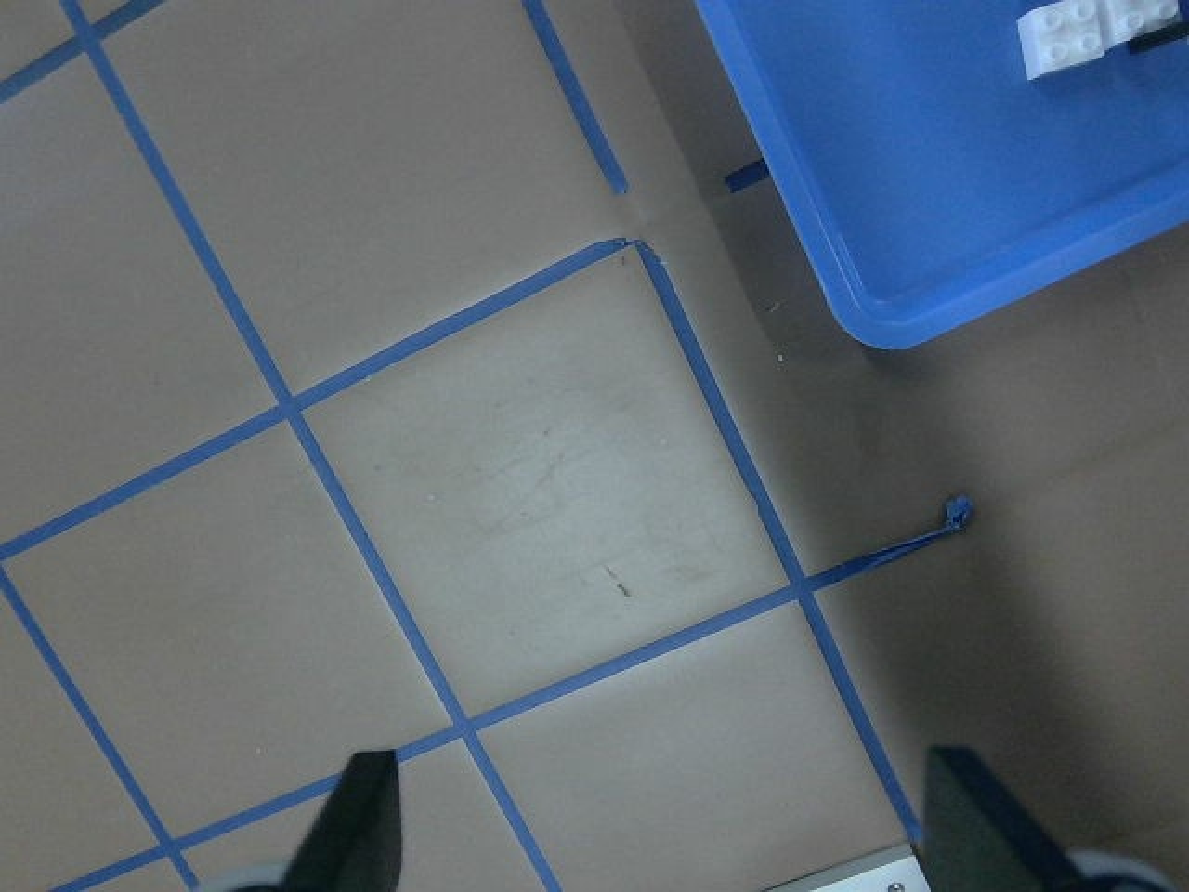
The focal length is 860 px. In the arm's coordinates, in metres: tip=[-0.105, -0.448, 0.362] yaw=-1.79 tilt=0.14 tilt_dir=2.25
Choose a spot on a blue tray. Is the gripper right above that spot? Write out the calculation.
Blue tray: pixel (948, 184)
Spot straight below the gripper: (672, 415)
Gap right in the picture: about 0.152 m
Gap up in the picture: about 0.132 m
Picture right, in the arm's axes = (cos(yaw), sin(yaw)) = (cos(-1.79), sin(-1.79)) = (-0.217, -0.976)
Picture up, in the arm's axes = (-sin(yaw), cos(yaw)) = (0.976, -0.217)
Move = gap right * picture right + gap up * picture up = 0.152 * (-0.217, -0.976) + 0.132 * (0.976, -0.217) = (0.096, -0.177) m
Goal = tip + move = (-0.105, -0.448) + (0.096, -0.177) = (-0.009, -0.625) m
Distance to move = sqrt(0.096^2 + (-0.177)^2) = 0.201 m
Lined up (within 0.02 m)? 0.201 >= 0.02, so no
